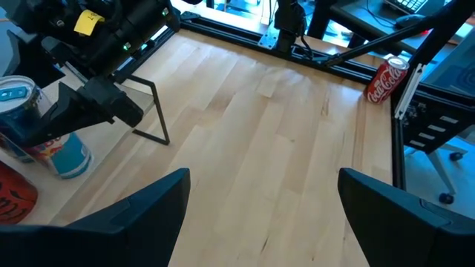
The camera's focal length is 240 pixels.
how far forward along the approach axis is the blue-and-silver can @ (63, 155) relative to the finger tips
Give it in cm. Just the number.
16.3
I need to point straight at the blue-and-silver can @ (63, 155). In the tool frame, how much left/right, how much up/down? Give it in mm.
left 222, down 64
